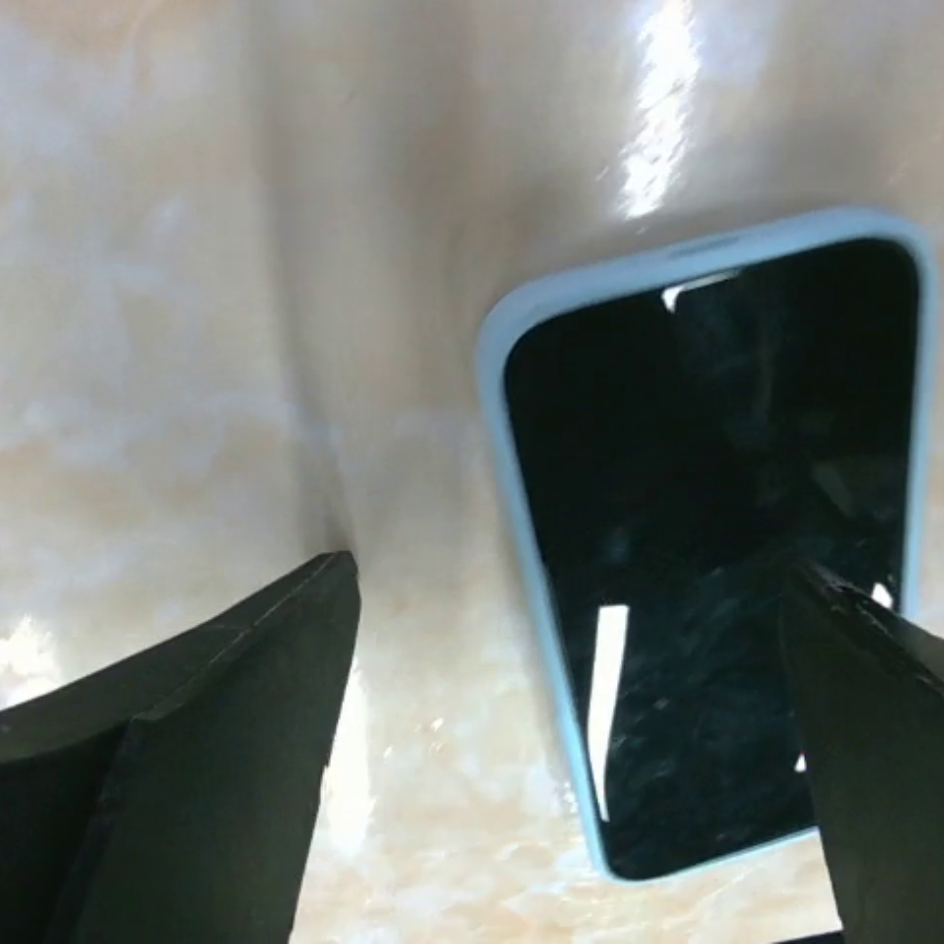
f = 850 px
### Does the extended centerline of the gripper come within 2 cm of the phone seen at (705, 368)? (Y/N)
N

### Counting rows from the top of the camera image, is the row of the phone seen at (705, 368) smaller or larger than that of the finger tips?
smaller

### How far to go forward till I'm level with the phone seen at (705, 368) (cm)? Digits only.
2

